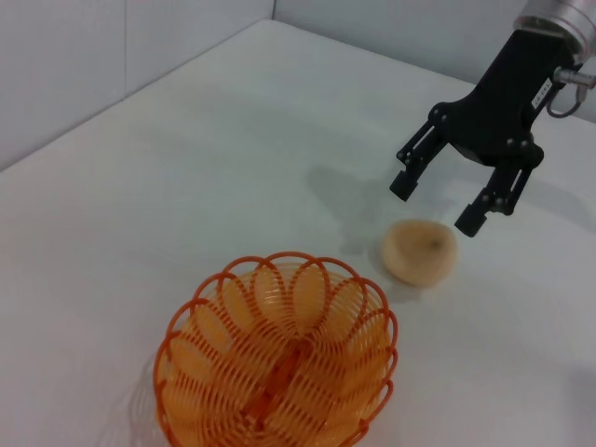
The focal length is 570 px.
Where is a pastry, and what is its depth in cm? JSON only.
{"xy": [421, 251], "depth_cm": 50.0}
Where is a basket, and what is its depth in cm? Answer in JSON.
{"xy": [280, 363], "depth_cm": 39.6}
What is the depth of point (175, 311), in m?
0.41
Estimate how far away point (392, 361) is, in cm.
40.8
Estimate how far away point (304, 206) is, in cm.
54.4
